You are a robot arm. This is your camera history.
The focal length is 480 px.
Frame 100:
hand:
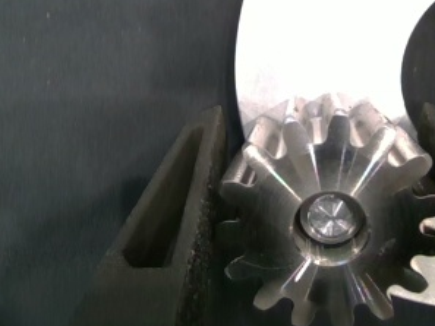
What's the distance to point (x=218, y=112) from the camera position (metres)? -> 0.119 metres.
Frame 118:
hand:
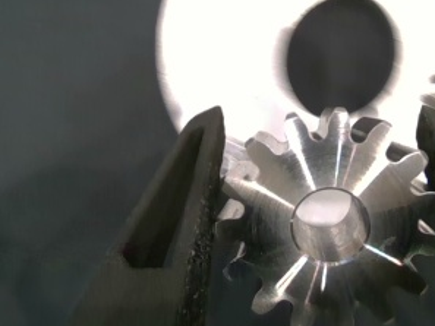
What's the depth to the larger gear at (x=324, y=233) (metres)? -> 0.099 metres.
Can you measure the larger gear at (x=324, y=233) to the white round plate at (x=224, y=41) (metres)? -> 0.109 metres.
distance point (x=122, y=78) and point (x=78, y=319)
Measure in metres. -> 0.139 metres.
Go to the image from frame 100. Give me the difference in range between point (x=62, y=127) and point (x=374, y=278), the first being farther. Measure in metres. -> 0.044 metres.
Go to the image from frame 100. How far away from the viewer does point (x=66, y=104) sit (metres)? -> 0.141 metres.
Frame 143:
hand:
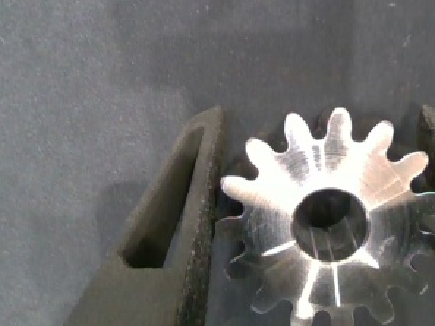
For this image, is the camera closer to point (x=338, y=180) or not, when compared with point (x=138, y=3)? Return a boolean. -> True
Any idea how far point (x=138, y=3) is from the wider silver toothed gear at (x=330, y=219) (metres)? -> 0.073 metres.
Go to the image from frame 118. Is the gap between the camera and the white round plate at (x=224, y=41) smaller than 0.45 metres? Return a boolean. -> True
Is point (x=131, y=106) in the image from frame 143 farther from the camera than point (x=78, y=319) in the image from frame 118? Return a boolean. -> True
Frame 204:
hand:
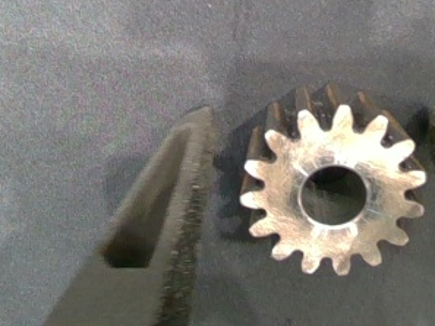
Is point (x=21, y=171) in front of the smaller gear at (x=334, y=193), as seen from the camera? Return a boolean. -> False
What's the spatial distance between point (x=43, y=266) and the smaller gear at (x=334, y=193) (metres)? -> 0.091 metres.
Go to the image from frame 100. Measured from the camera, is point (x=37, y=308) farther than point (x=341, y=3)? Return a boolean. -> True
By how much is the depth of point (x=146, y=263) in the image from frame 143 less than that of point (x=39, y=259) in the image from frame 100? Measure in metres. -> 0.072 metres.
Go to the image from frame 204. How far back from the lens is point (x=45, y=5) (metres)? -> 0.120 metres.
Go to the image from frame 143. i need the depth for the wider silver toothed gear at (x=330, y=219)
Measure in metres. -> 0.113 metres.
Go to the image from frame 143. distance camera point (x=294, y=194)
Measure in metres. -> 0.101 metres.
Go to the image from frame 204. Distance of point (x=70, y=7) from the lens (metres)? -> 0.120 metres.
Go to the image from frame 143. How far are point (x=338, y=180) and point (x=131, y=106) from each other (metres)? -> 0.062 metres.
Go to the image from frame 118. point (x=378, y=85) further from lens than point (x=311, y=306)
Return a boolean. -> True
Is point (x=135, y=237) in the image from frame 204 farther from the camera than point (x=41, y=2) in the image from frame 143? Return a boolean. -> False
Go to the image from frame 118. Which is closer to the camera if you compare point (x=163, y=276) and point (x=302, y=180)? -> Point (x=163, y=276).
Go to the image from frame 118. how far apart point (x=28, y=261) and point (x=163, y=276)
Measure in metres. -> 0.162 metres.
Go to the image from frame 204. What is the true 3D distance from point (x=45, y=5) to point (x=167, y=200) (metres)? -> 0.062 metres.
